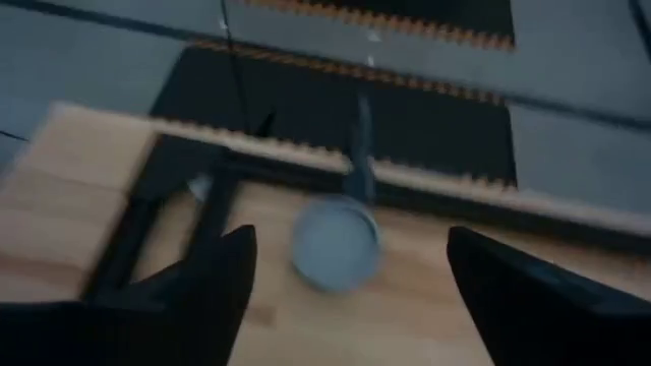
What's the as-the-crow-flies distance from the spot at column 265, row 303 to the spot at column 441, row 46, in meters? 1.679 m
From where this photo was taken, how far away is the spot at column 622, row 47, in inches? 68.2 in
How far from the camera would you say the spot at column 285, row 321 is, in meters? 0.236 m
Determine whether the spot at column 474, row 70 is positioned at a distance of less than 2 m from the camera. yes
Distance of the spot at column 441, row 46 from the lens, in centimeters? 160.4 cm
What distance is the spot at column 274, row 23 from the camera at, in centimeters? 157.4 cm
